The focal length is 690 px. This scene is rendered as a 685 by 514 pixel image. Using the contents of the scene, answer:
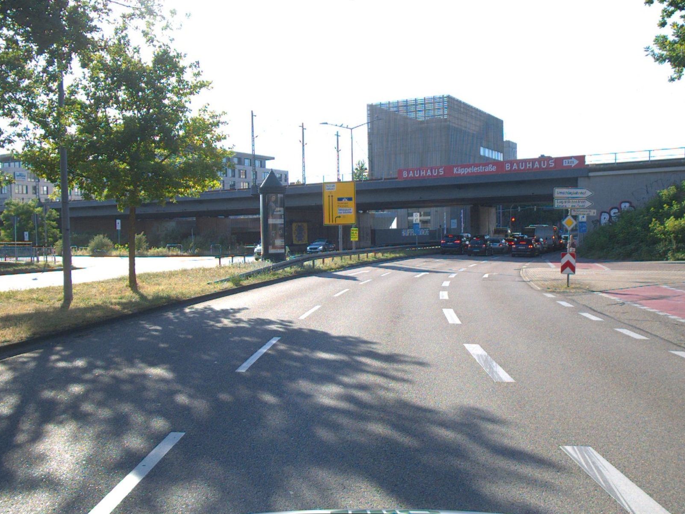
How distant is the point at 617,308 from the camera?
17.8m

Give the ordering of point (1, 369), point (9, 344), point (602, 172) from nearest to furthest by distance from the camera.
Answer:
point (1, 369)
point (9, 344)
point (602, 172)

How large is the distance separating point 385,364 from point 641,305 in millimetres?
12236

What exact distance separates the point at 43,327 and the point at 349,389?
6202mm

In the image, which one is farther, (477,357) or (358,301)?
(358,301)

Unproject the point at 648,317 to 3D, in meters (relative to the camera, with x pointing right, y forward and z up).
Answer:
(7.16, 16.10, -1.34)

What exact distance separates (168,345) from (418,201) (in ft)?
208

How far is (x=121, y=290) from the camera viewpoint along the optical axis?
68.7 ft

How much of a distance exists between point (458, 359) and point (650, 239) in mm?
40900

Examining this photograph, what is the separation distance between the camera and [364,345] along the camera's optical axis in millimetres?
11047

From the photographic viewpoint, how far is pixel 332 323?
14.2 meters

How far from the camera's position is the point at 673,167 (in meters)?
53.2

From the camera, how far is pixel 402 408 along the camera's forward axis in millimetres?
6866

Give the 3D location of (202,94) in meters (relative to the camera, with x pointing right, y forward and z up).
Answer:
(-4.26, 21.01, 4.71)

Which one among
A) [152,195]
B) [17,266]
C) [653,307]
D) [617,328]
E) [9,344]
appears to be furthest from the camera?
[17,266]

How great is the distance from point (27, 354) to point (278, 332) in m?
4.28

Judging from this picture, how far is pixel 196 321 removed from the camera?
1404 cm

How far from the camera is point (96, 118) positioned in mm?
20726

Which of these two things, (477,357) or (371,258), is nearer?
(477,357)

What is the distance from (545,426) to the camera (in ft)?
20.6

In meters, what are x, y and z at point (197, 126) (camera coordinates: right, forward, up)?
(-4.45, 21.23, 3.83)

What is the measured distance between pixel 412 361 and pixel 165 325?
566cm

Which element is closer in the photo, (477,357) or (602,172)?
(477,357)
